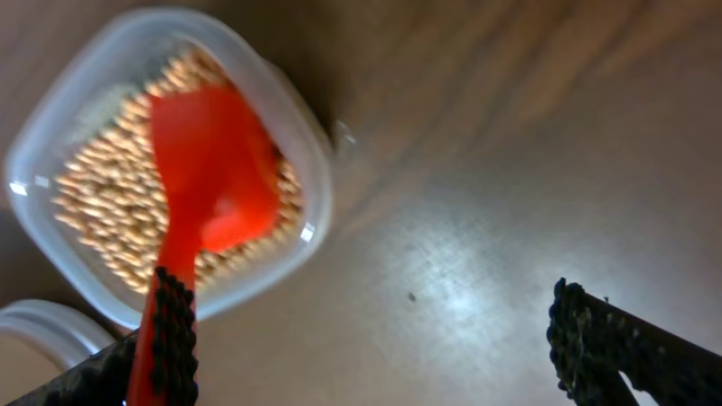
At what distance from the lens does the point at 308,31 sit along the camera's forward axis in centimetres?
19.1

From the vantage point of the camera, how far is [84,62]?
14.8cm

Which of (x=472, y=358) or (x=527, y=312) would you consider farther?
(x=472, y=358)

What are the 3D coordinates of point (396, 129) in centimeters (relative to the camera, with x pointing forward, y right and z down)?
(19.8, 2.1, -3.9)

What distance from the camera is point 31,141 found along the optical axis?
0.169 metres

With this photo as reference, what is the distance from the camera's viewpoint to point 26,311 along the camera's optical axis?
0.309 m

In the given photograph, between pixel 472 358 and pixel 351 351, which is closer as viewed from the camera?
pixel 472 358

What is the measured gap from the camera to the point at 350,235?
22.8 cm

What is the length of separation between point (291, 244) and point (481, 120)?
0.368 ft

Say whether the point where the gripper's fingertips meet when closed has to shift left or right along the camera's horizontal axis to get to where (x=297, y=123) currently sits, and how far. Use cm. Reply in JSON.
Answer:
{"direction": "left", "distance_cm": 2.3}

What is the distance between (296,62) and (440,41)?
77 millimetres

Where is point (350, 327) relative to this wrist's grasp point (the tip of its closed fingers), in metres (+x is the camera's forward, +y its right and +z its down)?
(0.160, -0.005, 0.053)

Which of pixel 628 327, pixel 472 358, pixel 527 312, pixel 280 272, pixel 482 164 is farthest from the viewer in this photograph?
pixel 472 358

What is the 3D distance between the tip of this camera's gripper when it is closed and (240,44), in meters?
0.109

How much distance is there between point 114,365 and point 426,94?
6.63 inches

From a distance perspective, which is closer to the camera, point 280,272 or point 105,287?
point 280,272

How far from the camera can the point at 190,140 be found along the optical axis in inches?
6.26

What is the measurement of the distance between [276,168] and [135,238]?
3.86 inches

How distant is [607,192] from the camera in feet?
0.597

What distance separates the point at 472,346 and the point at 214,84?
8.39 inches

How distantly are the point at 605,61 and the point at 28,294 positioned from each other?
1.557 feet

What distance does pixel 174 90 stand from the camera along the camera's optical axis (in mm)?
167

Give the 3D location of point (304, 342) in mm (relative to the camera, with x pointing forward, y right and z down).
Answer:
(271, -40, 105)

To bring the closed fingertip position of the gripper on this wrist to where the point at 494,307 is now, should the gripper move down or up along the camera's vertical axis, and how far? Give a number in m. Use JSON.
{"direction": "down", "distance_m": 0.029}

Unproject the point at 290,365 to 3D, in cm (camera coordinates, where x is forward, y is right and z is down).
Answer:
(28.4, -5.2, 12.8)

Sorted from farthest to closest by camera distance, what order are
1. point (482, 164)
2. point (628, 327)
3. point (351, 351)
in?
point (351, 351) → point (482, 164) → point (628, 327)

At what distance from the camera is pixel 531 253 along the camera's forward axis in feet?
0.666
